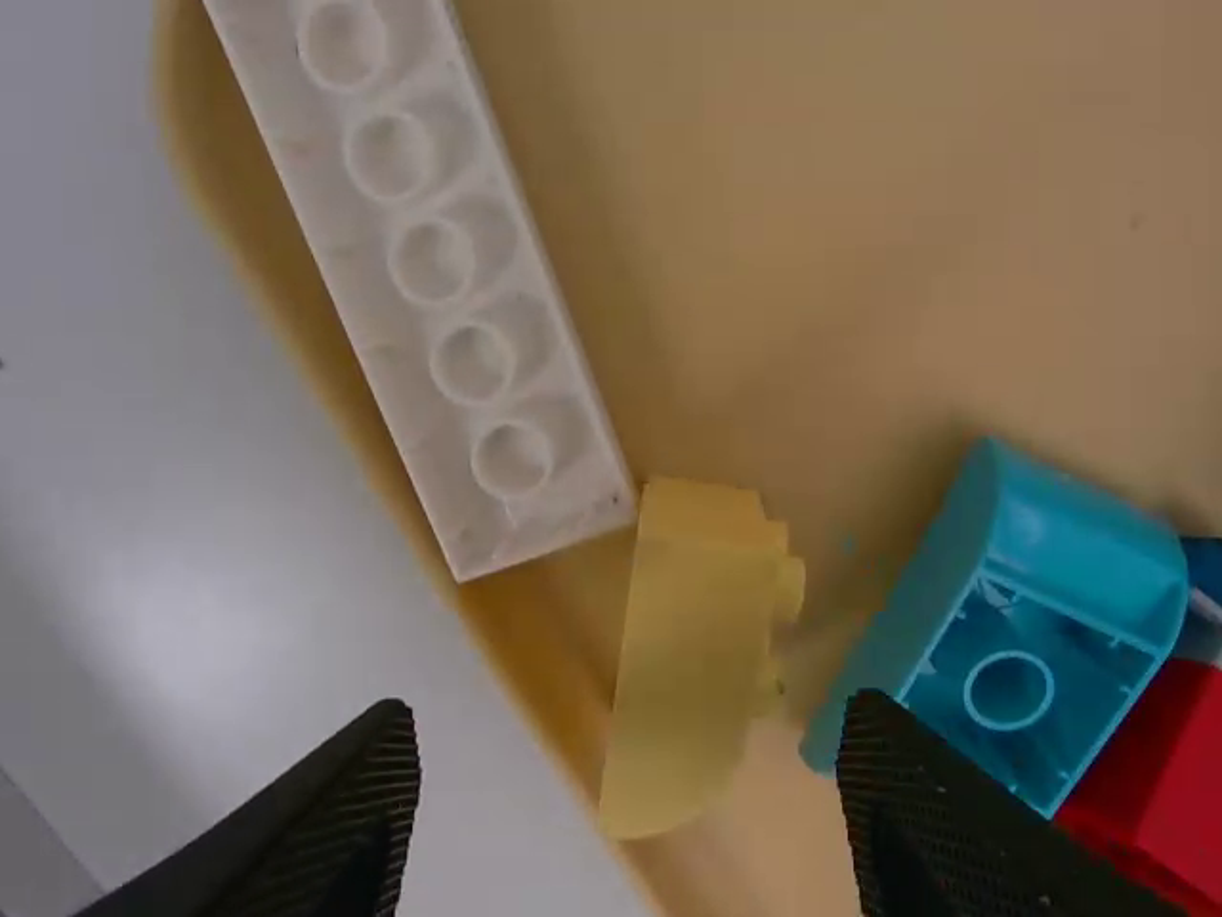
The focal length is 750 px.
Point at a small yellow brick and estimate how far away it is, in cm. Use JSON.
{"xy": [690, 652], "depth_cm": 10.7}
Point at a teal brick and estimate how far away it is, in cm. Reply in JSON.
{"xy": [1012, 631], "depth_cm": 11.2}
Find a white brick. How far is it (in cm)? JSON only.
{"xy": [424, 256], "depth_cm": 11.5}
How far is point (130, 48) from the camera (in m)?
0.120
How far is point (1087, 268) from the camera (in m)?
0.118
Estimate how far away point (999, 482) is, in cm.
10.9
